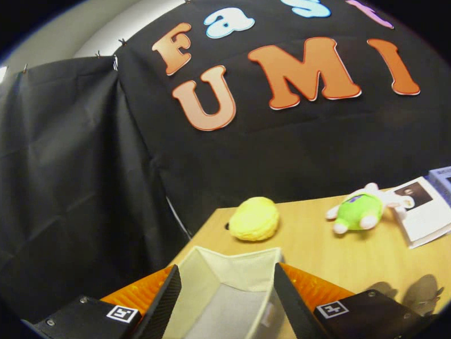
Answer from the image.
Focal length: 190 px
Quick check: how far is the storage box seen at (226,313) from the counter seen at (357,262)?
1: 634 millimetres
2: 322 millimetres
3: 1248 millimetres
4: 163 millimetres
Answer: 2
At what distance from the camera does the storage box appear?
1: 879 millimetres
2: 192 millimetres
3: 319 millimetres
4: 530 millimetres
Answer: 3
what is distance of the counter to the camera
1: 174 millimetres
2: 318 millimetres
Answer: 2
Determine whether the yellow plush toy is narrower than 84 millimetres.
1: Yes
2: No
Answer: 2
Find the distance between the yellow plush toy and the camera.
1: 520 millimetres
2: 109 millimetres
3: 238 millimetres
4: 50 millimetres
Answer: 1
